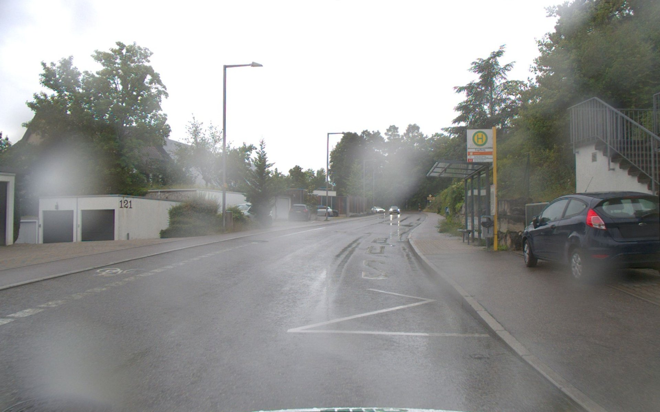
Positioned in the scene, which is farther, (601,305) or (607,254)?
(607,254)

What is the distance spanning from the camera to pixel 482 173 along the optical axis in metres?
19.4

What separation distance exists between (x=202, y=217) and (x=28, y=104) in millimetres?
17772

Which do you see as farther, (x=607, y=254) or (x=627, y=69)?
(x=627, y=69)

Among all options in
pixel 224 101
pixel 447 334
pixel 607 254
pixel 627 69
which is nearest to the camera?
pixel 447 334

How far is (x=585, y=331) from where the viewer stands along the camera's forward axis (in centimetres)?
642

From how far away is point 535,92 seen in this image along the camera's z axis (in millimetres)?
18121

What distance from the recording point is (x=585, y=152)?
13333 millimetres

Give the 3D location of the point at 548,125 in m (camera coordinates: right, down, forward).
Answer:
(6.71, -2.31, 17.47)

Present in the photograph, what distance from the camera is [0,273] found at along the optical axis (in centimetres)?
1072

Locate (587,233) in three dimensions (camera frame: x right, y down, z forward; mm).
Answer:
(4122, 488, 9066)

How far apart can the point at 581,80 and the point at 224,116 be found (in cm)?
1714

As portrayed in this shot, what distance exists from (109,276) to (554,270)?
28.7 feet

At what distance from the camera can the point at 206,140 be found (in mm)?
45119

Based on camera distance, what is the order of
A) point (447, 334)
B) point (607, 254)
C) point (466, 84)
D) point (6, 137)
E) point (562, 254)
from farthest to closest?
point (466, 84) > point (6, 137) > point (562, 254) > point (607, 254) > point (447, 334)

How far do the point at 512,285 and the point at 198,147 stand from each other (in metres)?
39.3

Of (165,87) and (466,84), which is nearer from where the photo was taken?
(165,87)

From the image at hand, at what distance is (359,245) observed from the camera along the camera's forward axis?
20.9 metres

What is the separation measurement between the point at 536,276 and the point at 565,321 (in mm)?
3498

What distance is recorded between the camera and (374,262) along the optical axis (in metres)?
15.0

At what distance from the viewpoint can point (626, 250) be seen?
8.73m

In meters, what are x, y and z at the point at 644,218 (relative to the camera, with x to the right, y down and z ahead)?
(4.88, 0.25, 8.75)

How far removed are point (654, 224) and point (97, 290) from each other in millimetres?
9149
